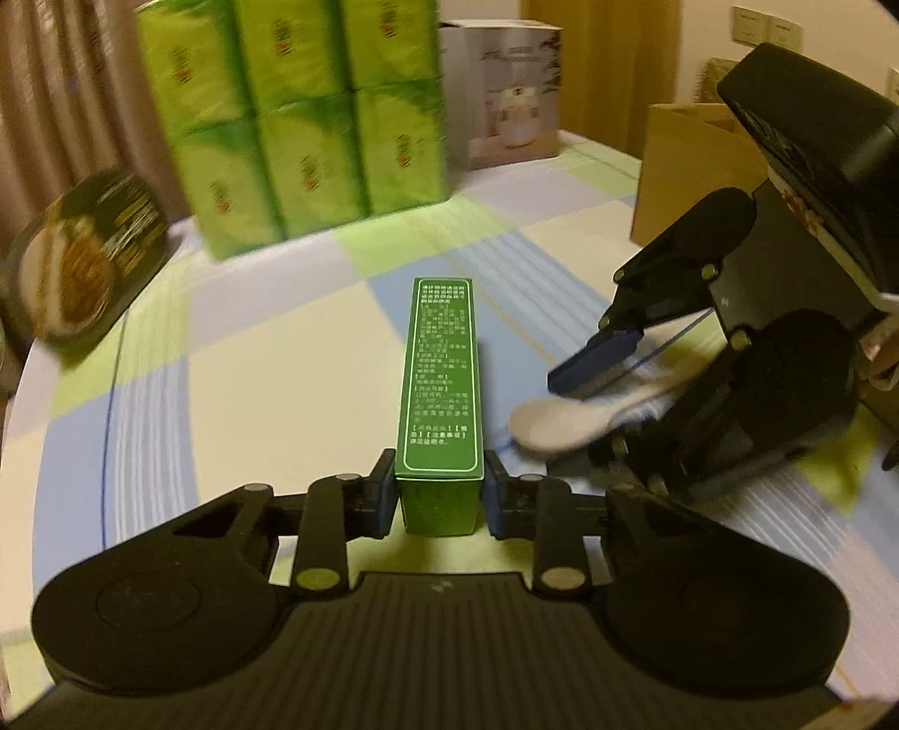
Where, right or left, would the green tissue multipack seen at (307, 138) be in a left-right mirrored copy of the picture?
right

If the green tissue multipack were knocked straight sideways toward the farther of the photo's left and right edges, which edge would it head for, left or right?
right

